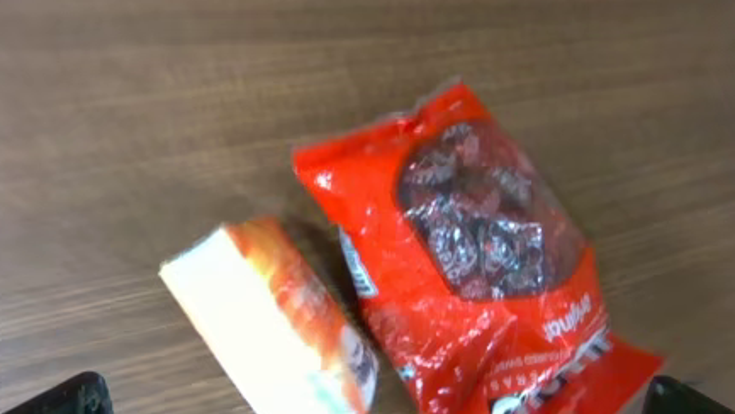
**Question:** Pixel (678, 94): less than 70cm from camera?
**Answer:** yep

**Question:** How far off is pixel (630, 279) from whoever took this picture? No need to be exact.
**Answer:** roughly 27cm

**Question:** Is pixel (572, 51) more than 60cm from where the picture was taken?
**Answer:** nope

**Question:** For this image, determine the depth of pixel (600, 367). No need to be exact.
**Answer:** roughly 22cm

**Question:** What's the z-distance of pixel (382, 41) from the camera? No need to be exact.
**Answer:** roughly 26cm

